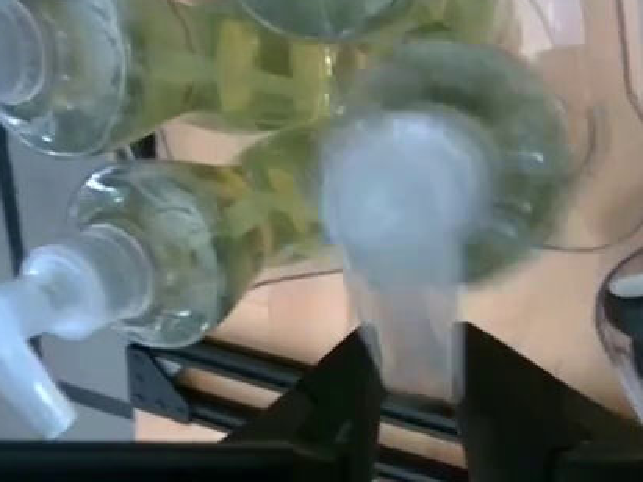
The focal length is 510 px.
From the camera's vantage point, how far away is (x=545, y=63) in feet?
0.928

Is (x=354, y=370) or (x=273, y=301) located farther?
(x=273, y=301)

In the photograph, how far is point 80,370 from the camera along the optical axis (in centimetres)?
161.9

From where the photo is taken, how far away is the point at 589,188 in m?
0.290

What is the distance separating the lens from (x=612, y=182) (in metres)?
0.284

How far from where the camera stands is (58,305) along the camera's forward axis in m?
0.112

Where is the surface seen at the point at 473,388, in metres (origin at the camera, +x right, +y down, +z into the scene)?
(0.025, 0.025, 0.081)

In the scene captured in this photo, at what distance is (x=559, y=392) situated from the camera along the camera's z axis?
68 mm

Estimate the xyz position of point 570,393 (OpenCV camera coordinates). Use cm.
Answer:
(3.5, 2.2, 6.8)

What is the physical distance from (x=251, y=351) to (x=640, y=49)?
1.122ft

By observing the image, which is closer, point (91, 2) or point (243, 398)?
point (91, 2)

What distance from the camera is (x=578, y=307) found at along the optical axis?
31.0 centimetres

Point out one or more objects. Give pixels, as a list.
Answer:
- pump spout (407, 321)

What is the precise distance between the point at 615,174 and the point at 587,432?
274 millimetres

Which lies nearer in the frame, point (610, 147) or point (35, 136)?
point (35, 136)

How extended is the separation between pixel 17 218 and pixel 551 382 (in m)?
2.010

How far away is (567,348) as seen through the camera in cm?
31.9

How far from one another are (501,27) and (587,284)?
0.540 ft
